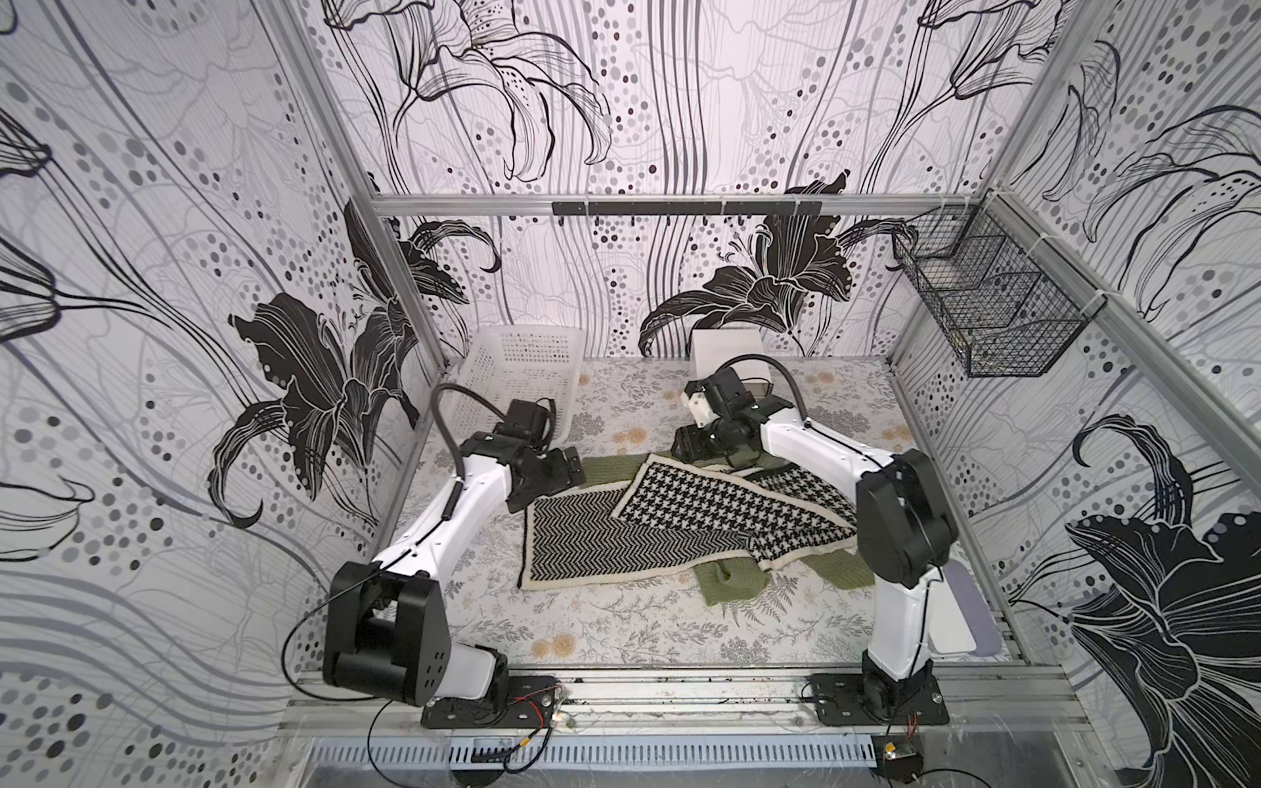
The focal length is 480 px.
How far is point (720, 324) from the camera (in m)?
1.204
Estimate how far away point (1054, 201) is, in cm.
79.7
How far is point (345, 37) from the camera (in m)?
0.739
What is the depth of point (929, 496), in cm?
53.0
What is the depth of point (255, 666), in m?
0.700
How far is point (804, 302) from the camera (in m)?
1.151
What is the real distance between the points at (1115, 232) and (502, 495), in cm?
93.3
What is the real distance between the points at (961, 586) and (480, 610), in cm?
84.5
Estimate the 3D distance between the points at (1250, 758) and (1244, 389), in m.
0.419
